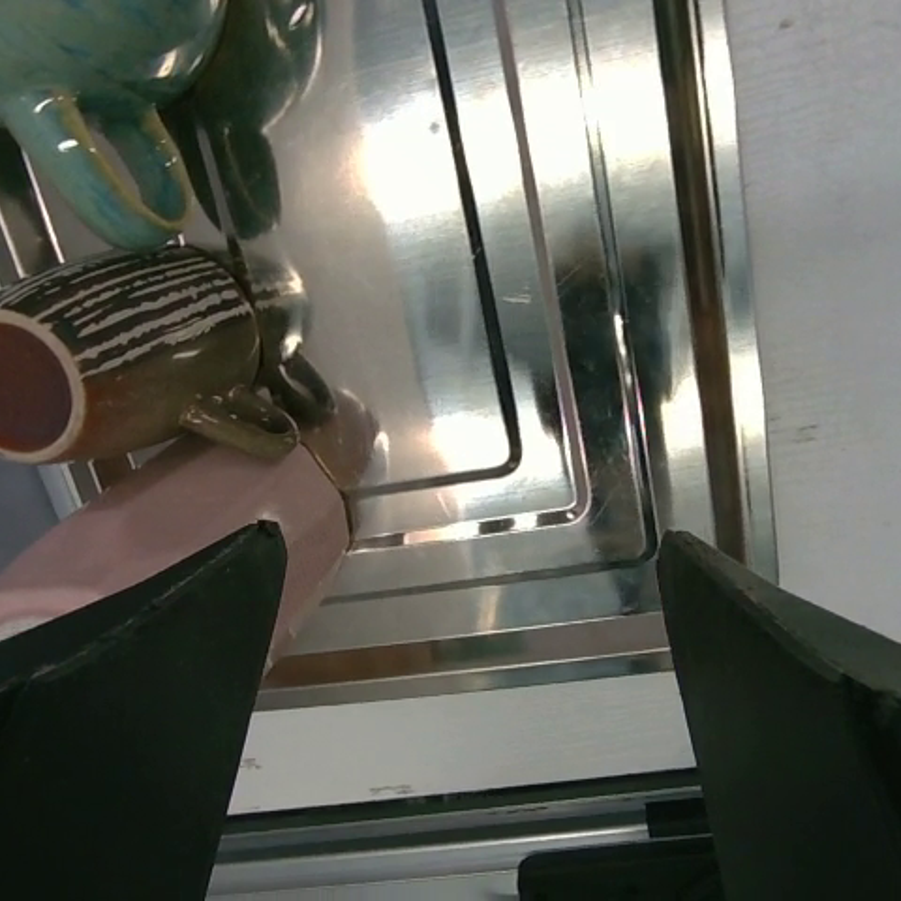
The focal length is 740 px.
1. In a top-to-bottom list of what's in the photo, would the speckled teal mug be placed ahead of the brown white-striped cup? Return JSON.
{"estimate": "yes"}
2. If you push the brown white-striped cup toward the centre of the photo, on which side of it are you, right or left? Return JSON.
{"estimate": "left"}
